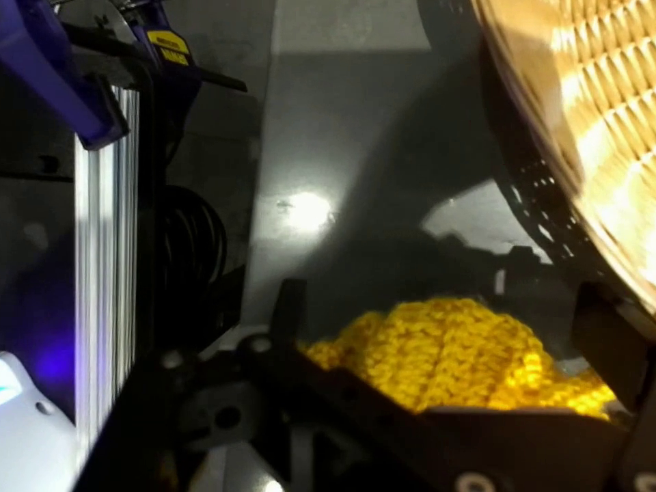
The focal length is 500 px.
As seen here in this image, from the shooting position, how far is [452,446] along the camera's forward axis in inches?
2.94

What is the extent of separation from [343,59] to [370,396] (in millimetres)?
159

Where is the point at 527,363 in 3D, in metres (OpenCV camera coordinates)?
(0.067, 0.040, 0.166)

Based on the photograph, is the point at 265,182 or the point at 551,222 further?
the point at 265,182

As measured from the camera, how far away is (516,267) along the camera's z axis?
8.18 inches

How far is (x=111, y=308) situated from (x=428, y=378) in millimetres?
225

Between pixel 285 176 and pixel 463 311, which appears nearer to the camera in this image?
pixel 463 311

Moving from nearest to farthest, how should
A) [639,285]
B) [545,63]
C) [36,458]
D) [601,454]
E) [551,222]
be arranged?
[601,454], [639,285], [545,63], [551,222], [36,458]

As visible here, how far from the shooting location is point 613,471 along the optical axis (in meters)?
0.075

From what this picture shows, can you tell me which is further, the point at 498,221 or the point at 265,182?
the point at 265,182

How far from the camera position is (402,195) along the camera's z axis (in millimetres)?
214

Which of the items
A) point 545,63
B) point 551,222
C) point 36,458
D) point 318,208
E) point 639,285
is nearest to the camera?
point 639,285

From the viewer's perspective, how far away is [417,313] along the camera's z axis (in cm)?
17.9

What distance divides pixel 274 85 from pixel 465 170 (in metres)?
0.090

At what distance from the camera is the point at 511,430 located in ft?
0.295

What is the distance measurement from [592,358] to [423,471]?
0.100 metres

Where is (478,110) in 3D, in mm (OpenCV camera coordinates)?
(61, -55, 200)

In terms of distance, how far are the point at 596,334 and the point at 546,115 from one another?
0.220 feet

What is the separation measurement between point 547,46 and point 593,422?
0.136m

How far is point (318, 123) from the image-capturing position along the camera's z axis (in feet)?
0.711

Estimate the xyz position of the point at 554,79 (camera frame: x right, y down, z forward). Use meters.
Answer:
(0.079, -0.058, 0.172)

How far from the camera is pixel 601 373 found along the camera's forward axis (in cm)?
14.1

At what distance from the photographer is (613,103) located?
185mm
